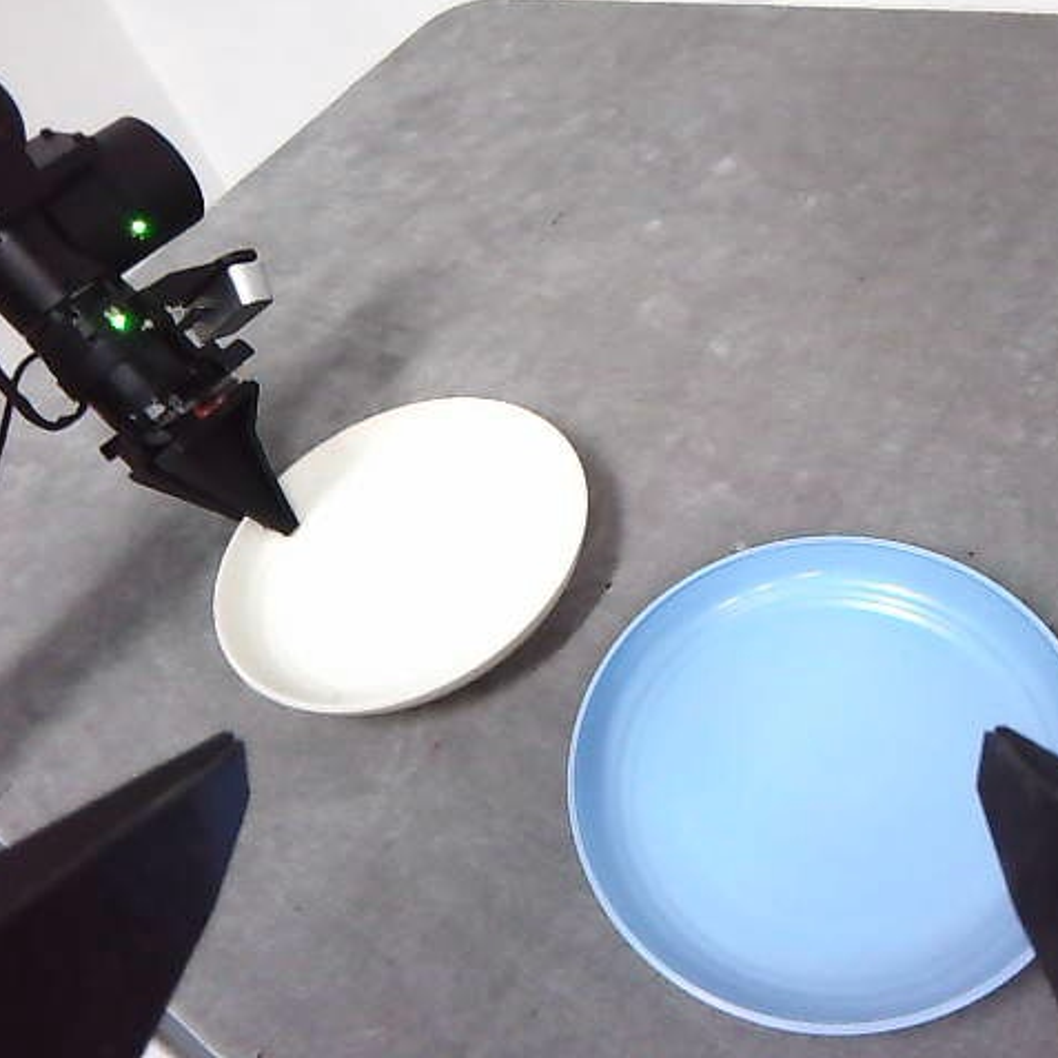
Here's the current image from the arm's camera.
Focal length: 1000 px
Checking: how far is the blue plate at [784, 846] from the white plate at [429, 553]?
24 centimetres.
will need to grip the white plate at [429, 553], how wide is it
20 centimetres.
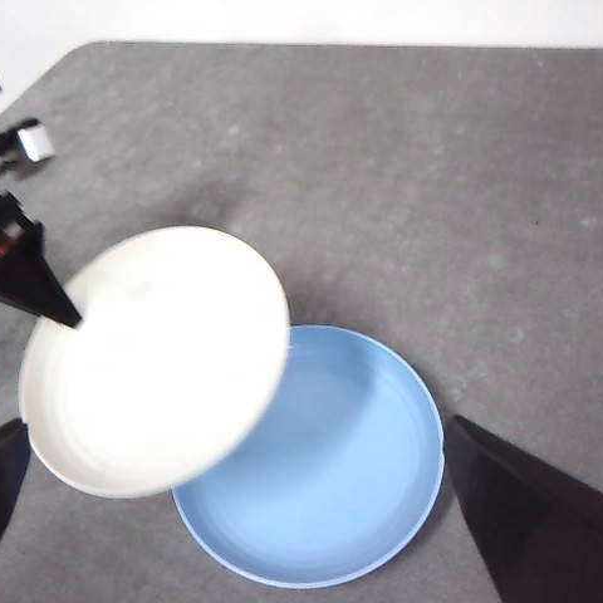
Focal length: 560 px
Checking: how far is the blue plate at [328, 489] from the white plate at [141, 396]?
15 centimetres.
